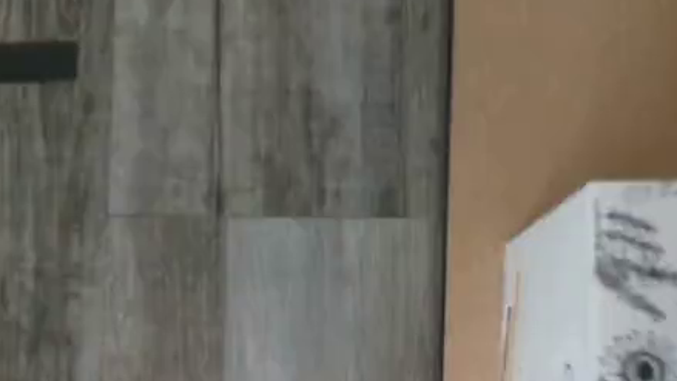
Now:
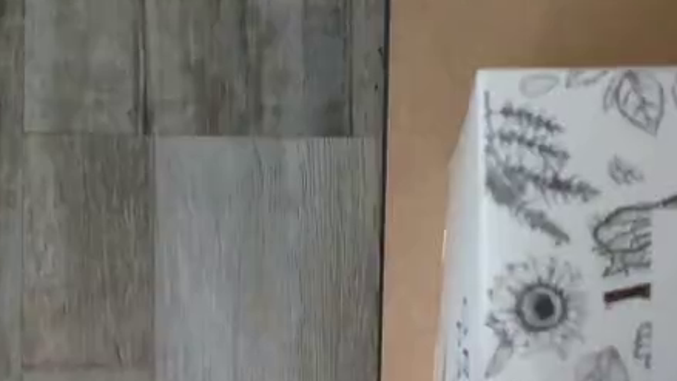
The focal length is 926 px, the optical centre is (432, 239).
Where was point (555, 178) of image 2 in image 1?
[653, 268]
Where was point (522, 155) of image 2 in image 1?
[625, 249]
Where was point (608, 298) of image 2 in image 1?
out of view
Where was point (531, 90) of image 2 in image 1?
[631, 198]
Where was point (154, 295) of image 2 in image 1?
[223, 364]
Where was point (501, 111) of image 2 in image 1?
[607, 215]
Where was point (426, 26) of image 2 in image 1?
[483, 124]
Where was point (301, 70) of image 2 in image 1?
[360, 159]
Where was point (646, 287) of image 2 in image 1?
out of view
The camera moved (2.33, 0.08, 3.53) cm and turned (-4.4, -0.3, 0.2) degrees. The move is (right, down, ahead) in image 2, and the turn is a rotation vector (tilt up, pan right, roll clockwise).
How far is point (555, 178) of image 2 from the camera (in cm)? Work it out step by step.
Match in image 1: (653, 268)
Lens distortion: small
With the camera's turn undone = (653, 268) rotated by (4.4, 0.3, -0.2) degrees = (658, 196)
Shift in x = 658 − 555 = 103 px
Pixels from centre = 658 − 432 = 226 px
Depth = (focal length × move right − pixels from centre × move ahead) ÷ shift = (926 × 2.33 − 226 × 3.53) ÷ 103 = (2157.58 − 797.78) ÷ 103 = 1359.8 ÷ 103 = 13.2 cm
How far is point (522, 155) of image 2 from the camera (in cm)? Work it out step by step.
Match in image 1: (625, 249)
Lens distortion: small
With the camera's turn undone = (625, 249) rotated by (4.4, 0.3, -0.2) degrees = (630, 177)
Shift in x = 630 − 522 = 108 px
Pixels from centre = 630 − 432 = 198 px
Depth = (focal length × move right − pixels from centre × move ahead) ÷ shift = (926 × 2.33 − 198 × 3.53) ÷ 108 = (2157.58 − 698.94) ÷ 108 = 1458.64 ÷ 108 = 13.5 cm
